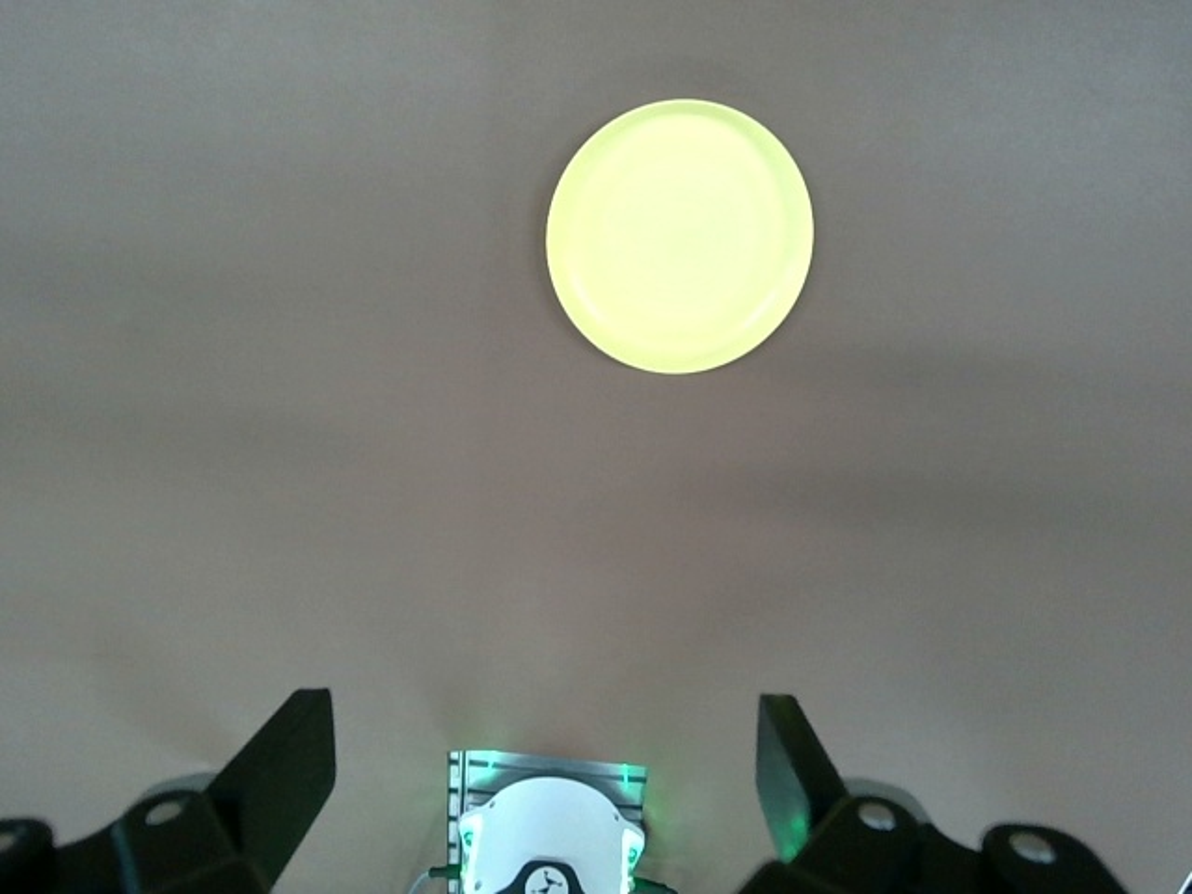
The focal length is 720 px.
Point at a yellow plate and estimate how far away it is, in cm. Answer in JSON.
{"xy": [680, 209], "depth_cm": 50.5}
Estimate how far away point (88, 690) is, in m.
0.69
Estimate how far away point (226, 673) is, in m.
0.67
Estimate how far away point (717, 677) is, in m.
0.66
